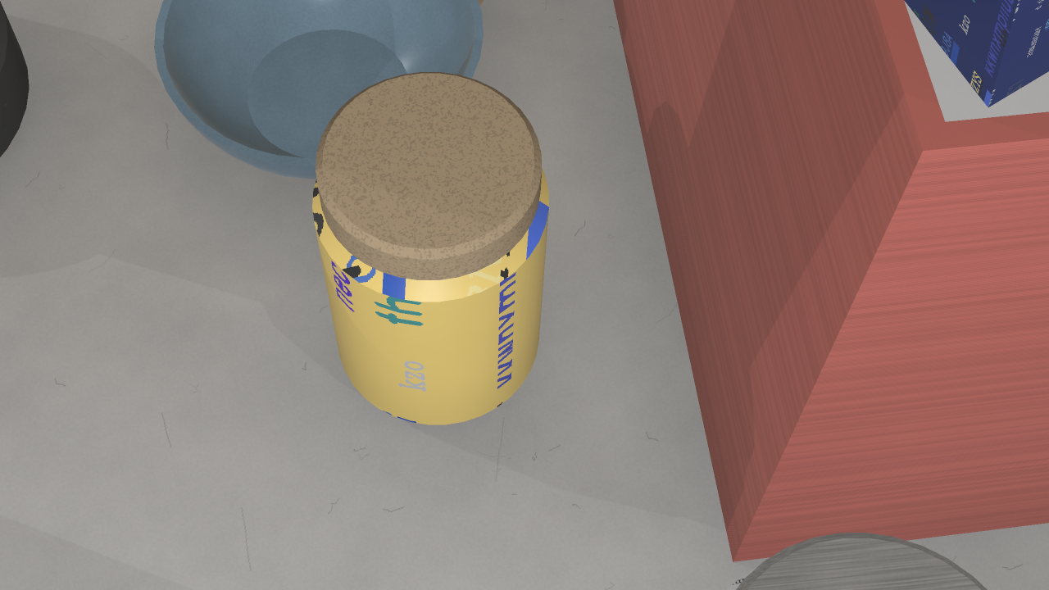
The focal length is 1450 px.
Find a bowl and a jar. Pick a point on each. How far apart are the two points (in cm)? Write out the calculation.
Bowl: pixel (299, 65), depth: about 53.0 cm
Jar: pixel (433, 244), depth: about 37.4 cm
Offset across the image: about 9.2 cm
Depth offset = 53.0 - 37.4 = 15.6 cm
Straight-line distance = sqrt(offset across the image^2 + depth offset^2) = sqrt(9.2^2 + 15.6^2) = 18.1 cm
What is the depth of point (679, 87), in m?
0.450
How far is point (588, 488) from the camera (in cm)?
45.6
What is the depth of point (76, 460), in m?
0.457
